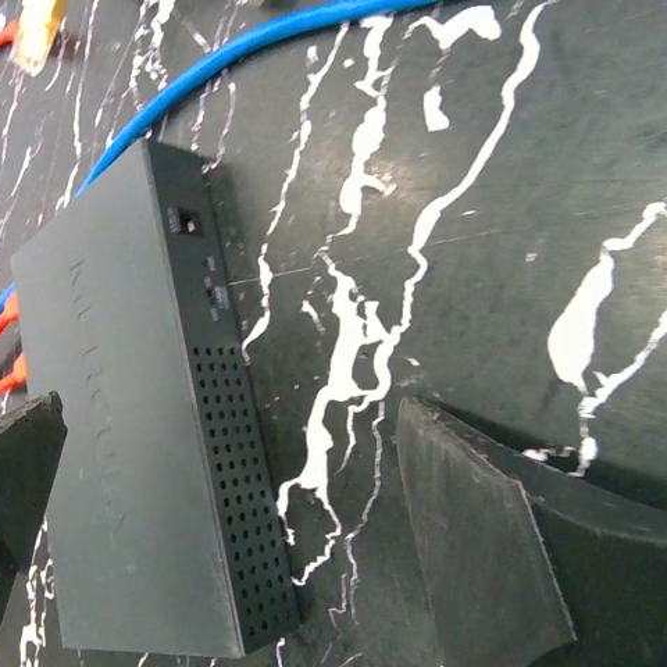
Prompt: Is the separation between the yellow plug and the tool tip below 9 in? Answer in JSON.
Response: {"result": true}

